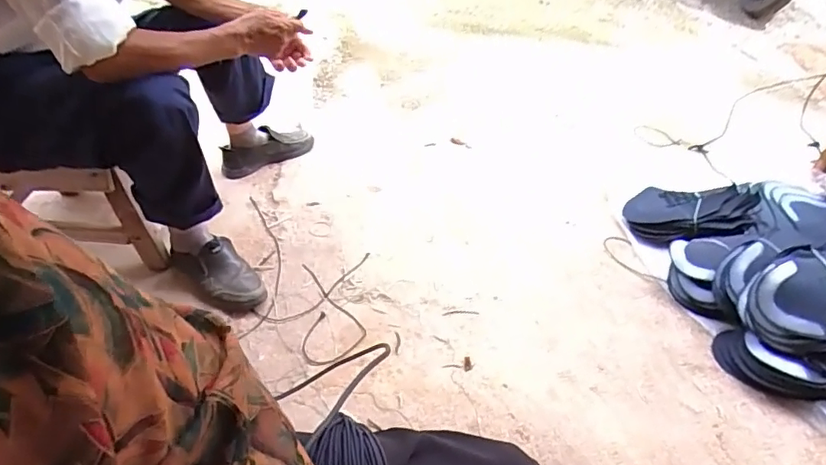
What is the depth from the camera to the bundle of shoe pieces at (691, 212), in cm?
131.7
